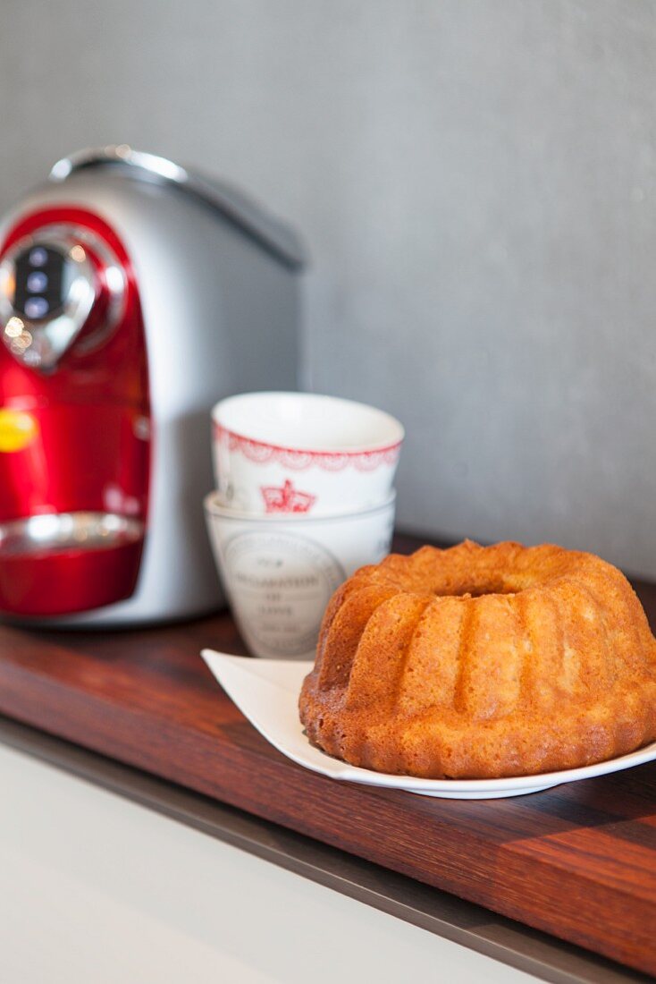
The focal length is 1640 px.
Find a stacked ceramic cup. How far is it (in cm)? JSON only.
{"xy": [297, 509], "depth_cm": 79.5}
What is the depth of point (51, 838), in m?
0.748
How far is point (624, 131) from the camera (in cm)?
88.3
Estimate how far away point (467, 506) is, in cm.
99.7
